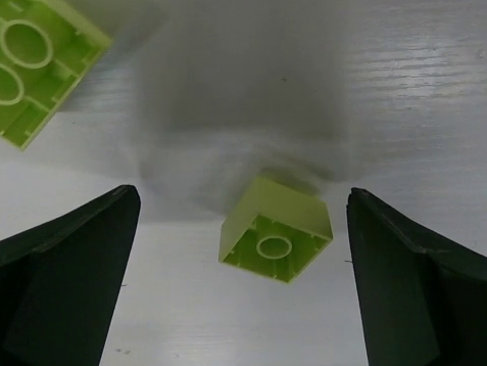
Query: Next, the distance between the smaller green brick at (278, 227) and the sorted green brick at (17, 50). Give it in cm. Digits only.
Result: 9.9
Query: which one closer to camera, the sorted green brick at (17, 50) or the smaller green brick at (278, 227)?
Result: sorted green brick
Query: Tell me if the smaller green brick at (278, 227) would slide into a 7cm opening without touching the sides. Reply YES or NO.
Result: YES
